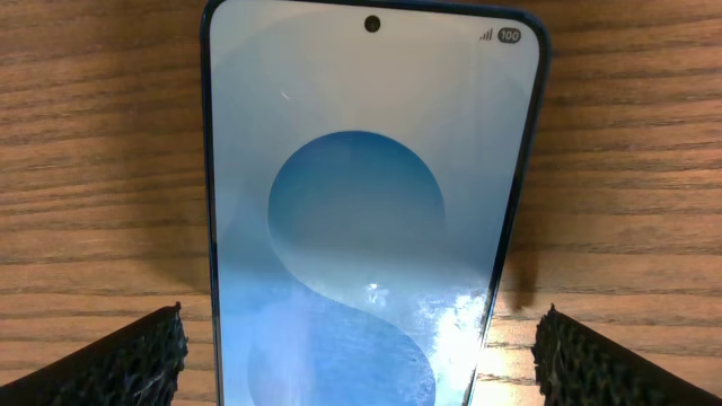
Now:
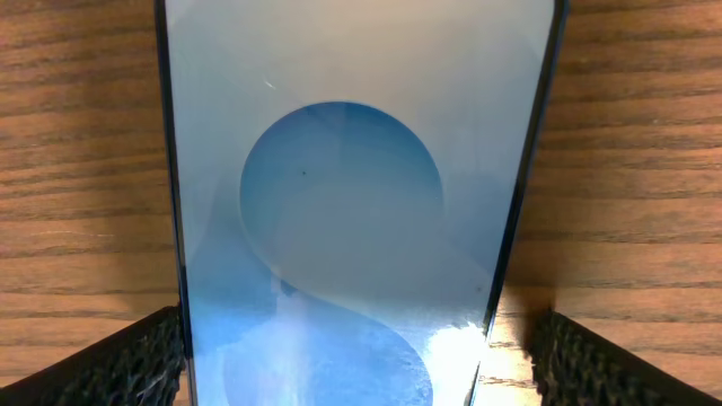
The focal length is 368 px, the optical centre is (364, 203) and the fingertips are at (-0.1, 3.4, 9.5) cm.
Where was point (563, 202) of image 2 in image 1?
[551, 217]
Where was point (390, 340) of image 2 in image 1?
[398, 338]
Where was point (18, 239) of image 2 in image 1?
[69, 246]
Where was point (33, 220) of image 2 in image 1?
[83, 229]
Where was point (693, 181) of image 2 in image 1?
[666, 199]
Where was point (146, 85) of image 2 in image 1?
[187, 112]
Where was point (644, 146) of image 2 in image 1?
[622, 168]
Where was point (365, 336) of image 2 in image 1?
[374, 334]
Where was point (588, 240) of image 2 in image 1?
[574, 251]
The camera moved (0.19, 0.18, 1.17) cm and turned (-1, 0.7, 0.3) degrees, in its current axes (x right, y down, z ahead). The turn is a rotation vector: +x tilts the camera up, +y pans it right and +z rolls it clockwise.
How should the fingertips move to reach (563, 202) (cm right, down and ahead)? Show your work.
In image 1: (551, 217)
Lens distortion: small
With the camera's turn undone = (551, 217) rotated by (1, -0.7, -0.3) degrees = (545, 210)
Shift in x = 545 - 563 = -18 px
Pixels from centre = 545 - 364 = 181 px
Depth = (focal length * move right - pixels from centre * move ahead) / shift = (368 * 0.19 - 181 * 1.17) / (-18) = (69.92 - 211.77) / (-18) = -141.85 / (-18) = 7.9 cm
Right of the camera = (x - centre x) * depth / focal length = (563 - 364) * 7.9 / 368 = 4.3 cm
Down from the camera = (y - centre y) * depth / focal length = (202 - 203) * 7.9 / 368 = 0.0 cm
From the fingertips = (right, down, depth) - fingertips = (4.3, 0.0, 7.9) - (-0.1, 3.4, 9.5) = (4.4, -3.4, -1.6) cm
Between the fingers? no
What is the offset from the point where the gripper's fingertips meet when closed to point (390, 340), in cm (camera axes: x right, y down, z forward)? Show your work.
In image 1: (398, 338)
Lens distortion: small
With the camera's turn undone = (398, 338) rotated by (1, -0.7, -0.3) degrees = (394, 330)
Shift in y = 330 - 340 = -10 px
Pixels from centre = 330 - 203 = 127 px
Depth = (focal length * move down - pixels from centre * move ahead) / shift = (368 * 0.18 - 127 * 1.17) / (-10) = (66.24 - 148.59) / (-10) = -82.35 / (-10) = 8.2 cm
Right of the camera = (x - centre x) * depth / focal length = (390 - 364) * 8.2 / 368 = 0.6 cm
Down from the camera = (y - centre y) * depth / focal length = (340 - 203) * 8.2 / 368 = 3.1 cm
From the fingertips = (right, down, depth) - fingertips = (0.6, 3.1, 8.2) - (-0.1, 3.4, 9.5) = (0.7, -0.3, -1.3) cm
Between the fingers? yes
